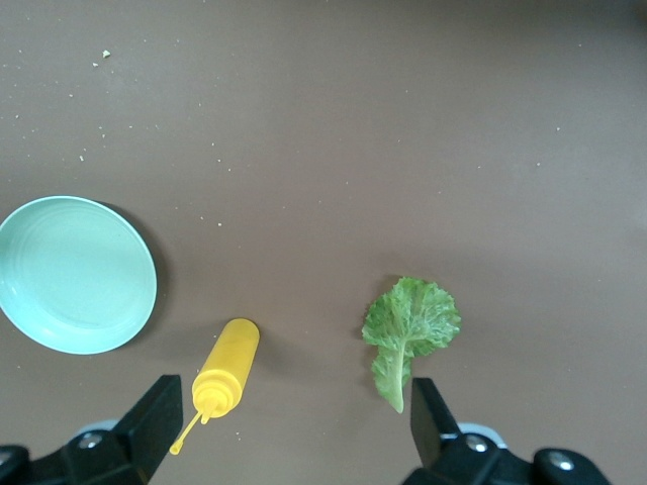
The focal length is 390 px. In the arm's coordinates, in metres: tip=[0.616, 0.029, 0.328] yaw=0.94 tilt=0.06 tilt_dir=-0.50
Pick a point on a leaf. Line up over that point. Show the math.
Leaf: at (409, 323)
Spot straight below the gripper: (312, 245)
Offset right in the picture ≈ 0.121 m
Offset up in the picture ≈ -0.099 m
Picture right, in the arm's axes = (cos(yaw), sin(yaw)) = (cos(0.94), sin(0.94)) = (0.590, 0.808)
Picture up, in the arm's axes = (-sin(yaw), cos(yaw)) = (-0.808, 0.590)
Move = offset right × picture right + offset up × picture up = 0.121 × (0.590, 0.808) + (-0.099) × (-0.808, 0.590) = (0.151, 0.039) m
Goal = tip + move = (0.616, 0.029) + (0.151, 0.039) = (0.767, 0.068) m
Distance to move = √(0.151² + 0.039²) = 0.156 m
Lined up before moving (within 0.02 m)? 0.156 ≥ 0.02, so no
